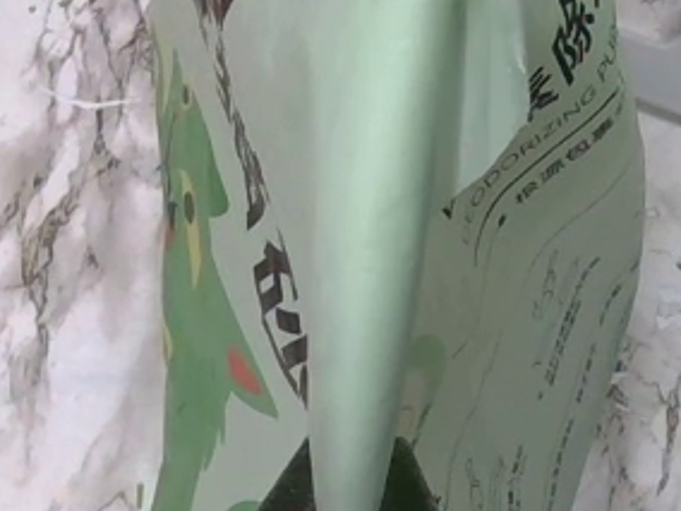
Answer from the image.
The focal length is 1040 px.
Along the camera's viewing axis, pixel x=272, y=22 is 13.3 centimetres out.
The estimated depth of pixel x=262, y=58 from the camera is 13.8 centimetres.
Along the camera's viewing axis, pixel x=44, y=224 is 38.3 centimetres out.
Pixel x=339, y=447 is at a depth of 10.5 centimetres.
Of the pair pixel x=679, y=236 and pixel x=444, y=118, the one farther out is pixel x=679, y=236.
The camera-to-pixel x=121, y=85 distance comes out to 38.6 centimetres.
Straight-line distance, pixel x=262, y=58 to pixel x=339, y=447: 5.6 centimetres.
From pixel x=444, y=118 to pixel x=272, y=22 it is 3.7 centimetres.
